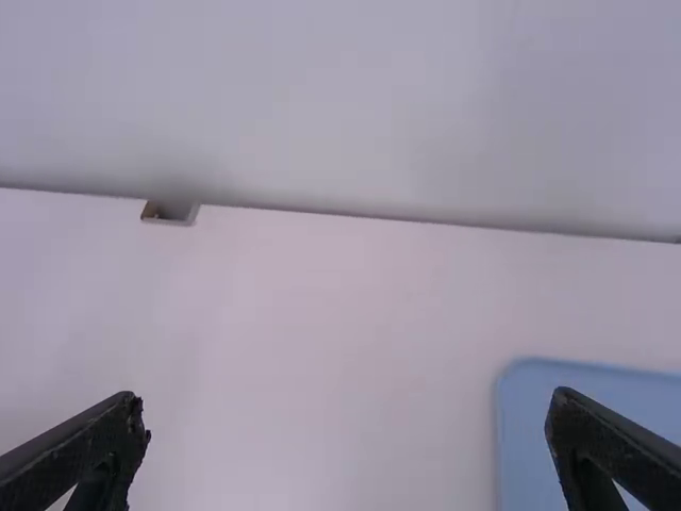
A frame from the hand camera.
* **fingertips → the blue tray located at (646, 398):** 379 millimetres
